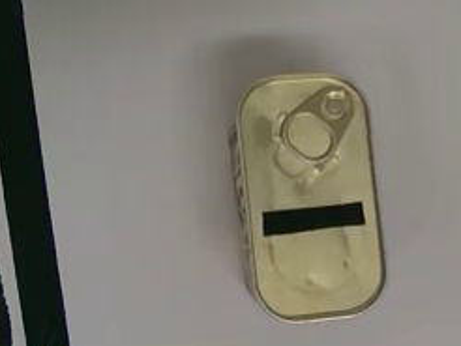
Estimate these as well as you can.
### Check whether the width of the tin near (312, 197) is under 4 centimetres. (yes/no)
No.

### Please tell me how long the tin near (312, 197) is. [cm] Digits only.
10

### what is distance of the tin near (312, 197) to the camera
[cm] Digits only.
30

